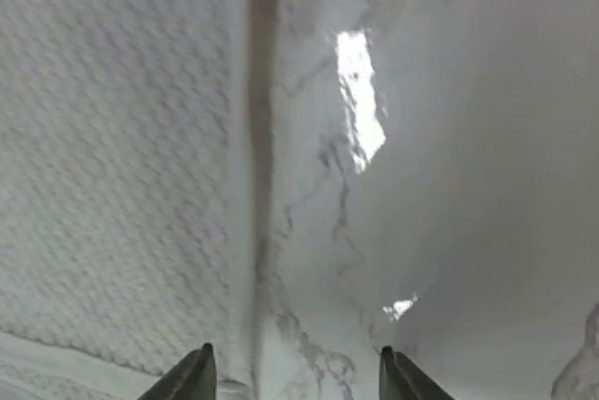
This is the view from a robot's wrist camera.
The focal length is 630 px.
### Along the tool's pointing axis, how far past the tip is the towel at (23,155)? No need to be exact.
0.06 metres

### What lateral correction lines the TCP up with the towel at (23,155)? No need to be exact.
left 0.08 metres

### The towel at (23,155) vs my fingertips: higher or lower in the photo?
higher

